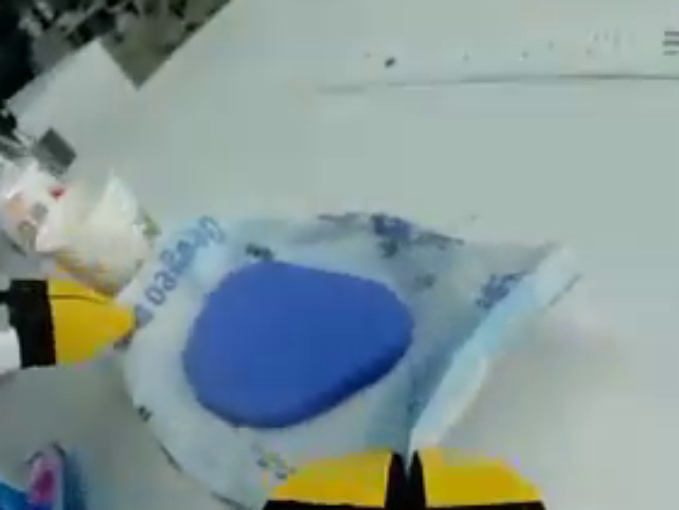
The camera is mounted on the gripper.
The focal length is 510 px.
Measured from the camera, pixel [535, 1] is 31.9 cm away.
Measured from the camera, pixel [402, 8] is 41.7 cm away.
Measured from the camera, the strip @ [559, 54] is 26.5 cm away.
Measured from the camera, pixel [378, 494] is 8.7 cm away.
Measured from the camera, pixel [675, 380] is 13.4 cm away.
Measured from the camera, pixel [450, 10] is 36.8 cm away.
